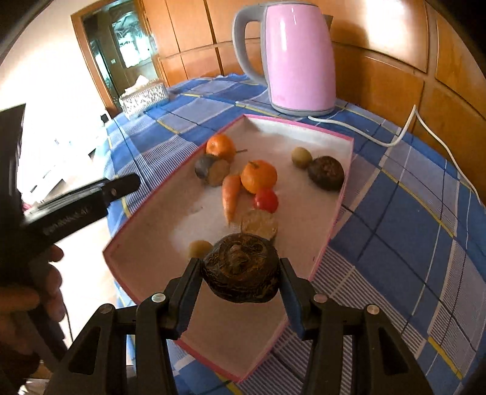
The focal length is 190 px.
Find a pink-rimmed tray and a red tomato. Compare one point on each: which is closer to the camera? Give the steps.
Pink-rimmed tray: pixel (228, 336), depth ≈ 13.0 cm
Red tomato: pixel (265, 199), depth ≈ 18.0 cm
Depths: 13.0 < 18.0
Answer: pink-rimmed tray
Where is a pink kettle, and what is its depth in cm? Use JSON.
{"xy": [297, 56], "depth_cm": 22.9}
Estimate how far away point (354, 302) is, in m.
0.130
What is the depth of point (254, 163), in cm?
19.2
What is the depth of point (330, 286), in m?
0.143
